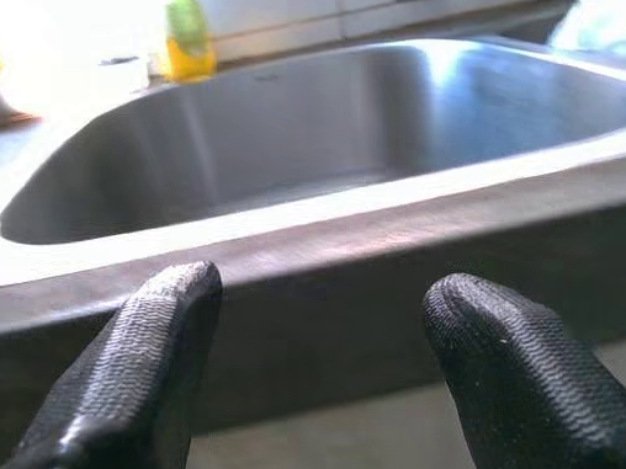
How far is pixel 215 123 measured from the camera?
64.2 centimetres

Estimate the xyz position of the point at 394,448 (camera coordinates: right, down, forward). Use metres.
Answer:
(0.044, 0.115, 0.269)

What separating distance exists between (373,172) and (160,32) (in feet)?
1.033

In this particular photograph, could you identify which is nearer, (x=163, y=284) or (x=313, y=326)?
(x=163, y=284)

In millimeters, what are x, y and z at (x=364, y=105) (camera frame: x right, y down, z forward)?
(64, -163, 637)

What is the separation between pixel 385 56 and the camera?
60.3cm

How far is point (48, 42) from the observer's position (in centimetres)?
62.9

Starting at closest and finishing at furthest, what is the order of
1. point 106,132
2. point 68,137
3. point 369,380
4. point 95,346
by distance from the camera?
point 95,346
point 369,380
point 68,137
point 106,132

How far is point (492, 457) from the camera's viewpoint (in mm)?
78

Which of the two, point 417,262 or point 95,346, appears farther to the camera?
point 417,262

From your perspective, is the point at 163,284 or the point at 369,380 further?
the point at 369,380

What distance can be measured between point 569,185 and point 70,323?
200mm

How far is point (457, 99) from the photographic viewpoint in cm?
54.6

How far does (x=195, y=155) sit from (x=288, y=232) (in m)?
0.471

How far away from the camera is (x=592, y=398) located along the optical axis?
0.062 meters

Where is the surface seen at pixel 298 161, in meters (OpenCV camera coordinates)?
(-0.020, -0.098, 0.680)

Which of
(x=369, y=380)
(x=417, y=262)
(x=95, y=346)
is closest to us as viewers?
(x=95, y=346)

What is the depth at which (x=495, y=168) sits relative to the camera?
0.744ft

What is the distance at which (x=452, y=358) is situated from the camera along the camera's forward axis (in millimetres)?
93

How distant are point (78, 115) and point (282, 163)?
0.261 meters

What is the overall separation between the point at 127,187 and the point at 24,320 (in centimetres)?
41.3

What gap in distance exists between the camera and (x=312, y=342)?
0.200 metres

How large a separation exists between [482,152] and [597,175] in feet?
1.075
